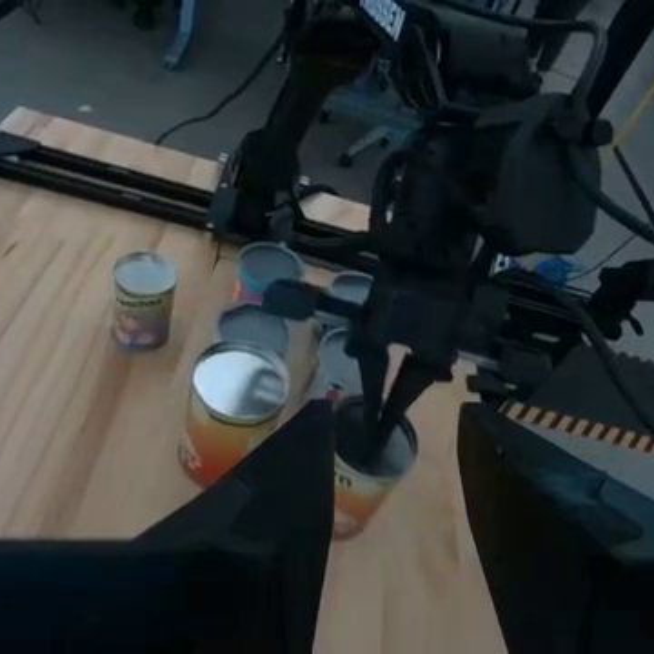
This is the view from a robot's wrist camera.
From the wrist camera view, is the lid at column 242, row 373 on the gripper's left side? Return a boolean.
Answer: true
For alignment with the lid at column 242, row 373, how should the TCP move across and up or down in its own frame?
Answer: 88 millimeters left / 111 millimeters down
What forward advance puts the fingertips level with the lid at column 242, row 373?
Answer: 279 millimeters
